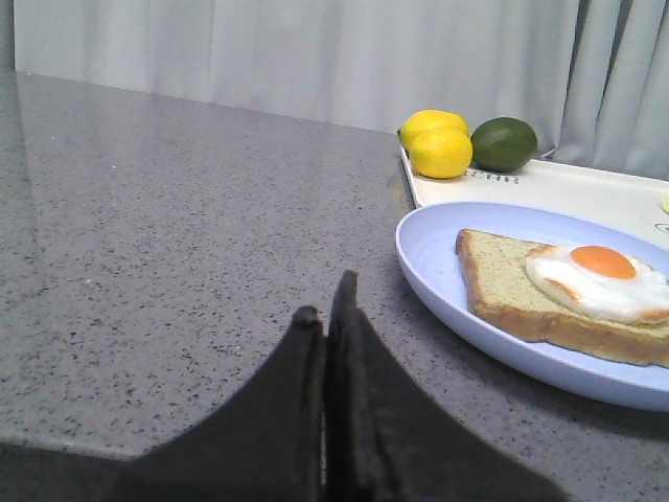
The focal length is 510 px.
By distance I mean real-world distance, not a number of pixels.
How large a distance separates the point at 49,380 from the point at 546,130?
28.90 inches

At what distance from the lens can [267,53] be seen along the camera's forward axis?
2.439ft

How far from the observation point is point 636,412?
0.828 ft

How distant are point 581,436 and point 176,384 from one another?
0.593 feet

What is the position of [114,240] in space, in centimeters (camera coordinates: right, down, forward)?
(-14.3, 0.8, 33.5)

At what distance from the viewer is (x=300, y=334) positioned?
10.6 cm

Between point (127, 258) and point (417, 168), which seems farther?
point (417, 168)

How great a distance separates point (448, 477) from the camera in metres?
0.06

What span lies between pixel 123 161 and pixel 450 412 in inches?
14.90

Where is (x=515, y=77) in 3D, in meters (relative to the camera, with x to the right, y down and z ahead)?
(0.262, -0.218, 0.749)

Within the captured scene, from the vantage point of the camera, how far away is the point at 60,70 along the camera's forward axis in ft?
2.52

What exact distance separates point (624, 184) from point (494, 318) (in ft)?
1.64

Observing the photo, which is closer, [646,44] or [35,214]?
[35,214]

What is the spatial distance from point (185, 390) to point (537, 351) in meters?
0.16

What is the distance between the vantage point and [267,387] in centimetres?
8.2

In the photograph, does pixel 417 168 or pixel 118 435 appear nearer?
pixel 118 435

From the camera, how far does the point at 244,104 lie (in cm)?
77.3

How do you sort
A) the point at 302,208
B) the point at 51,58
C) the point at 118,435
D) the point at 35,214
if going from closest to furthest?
the point at 118,435 → the point at 35,214 → the point at 302,208 → the point at 51,58

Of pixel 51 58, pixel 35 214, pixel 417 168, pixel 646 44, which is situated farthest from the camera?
pixel 51 58

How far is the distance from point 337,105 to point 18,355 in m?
0.61

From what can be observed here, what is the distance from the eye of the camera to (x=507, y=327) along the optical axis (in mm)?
286

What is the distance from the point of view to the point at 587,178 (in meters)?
0.68

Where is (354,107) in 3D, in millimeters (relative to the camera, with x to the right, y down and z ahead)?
(29, -181, 772)
